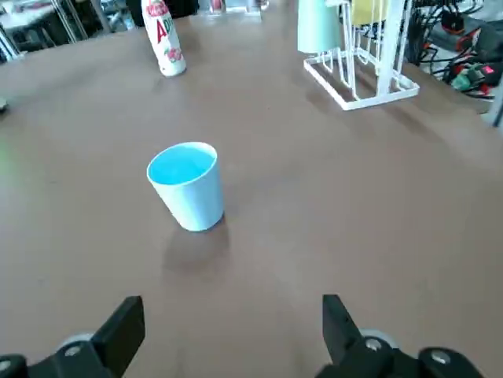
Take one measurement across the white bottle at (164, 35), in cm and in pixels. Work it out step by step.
True span: about 6.2 cm
Edge pixels: (150, 40), (175, 32)
Apparent span = sqrt((175 - 150)^2 + (40 - 32)^2) = 26 px
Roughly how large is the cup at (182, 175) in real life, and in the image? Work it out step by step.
True span: about 10.0 cm
Edge pixels: (179, 144), (190, 230)
Apparent span = sqrt((190 - 179)^2 + (230 - 144)^2) = 87 px
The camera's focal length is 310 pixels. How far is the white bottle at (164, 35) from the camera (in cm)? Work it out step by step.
Distance = focal length * true span / apparent span = 310 * 6.2 / 26 = 73.9 cm
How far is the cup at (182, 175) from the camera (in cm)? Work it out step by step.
Distance = focal length * true span / apparent span = 310 * 10.0 / 87 = 35.6 cm
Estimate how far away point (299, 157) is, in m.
0.435
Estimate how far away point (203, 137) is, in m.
0.522
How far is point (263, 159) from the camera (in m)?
0.445
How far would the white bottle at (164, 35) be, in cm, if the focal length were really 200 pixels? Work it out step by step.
Distance = focal length * true span / apparent span = 200 * 6.2 / 26 = 47.7 cm
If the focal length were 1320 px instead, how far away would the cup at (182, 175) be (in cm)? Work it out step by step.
Distance = focal length * true span / apparent span = 1320 * 10.0 / 87 = 151.7 cm
